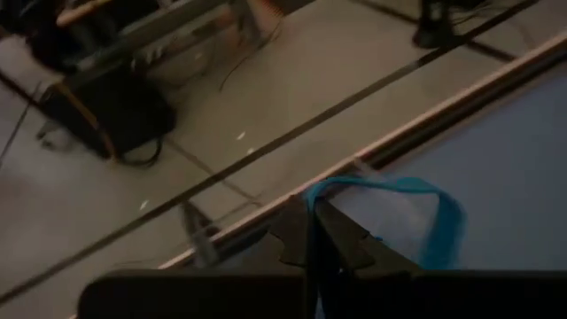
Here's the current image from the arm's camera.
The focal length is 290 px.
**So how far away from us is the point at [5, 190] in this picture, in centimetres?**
241.9cm

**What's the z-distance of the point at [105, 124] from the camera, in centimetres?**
194.7cm

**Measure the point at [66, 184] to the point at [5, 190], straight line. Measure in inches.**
29.6in

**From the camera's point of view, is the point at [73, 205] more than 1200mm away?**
yes

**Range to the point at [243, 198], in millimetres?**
1520mm

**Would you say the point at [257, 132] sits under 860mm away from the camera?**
no

